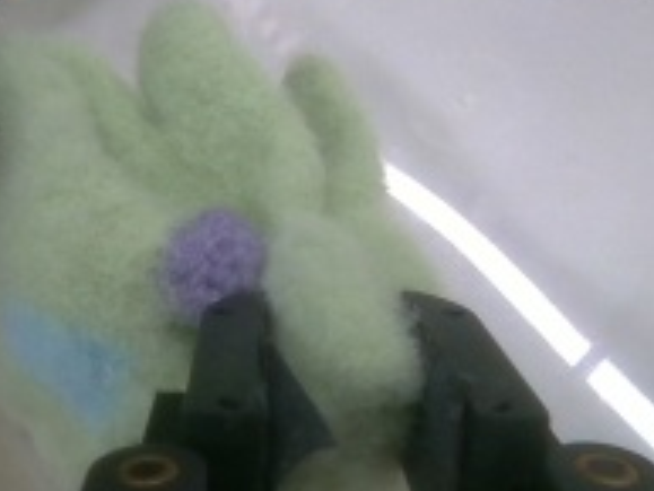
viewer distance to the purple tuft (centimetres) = 9.3
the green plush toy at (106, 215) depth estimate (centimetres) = 9.4
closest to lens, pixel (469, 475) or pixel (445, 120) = pixel (469, 475)
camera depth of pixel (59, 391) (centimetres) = 9.2
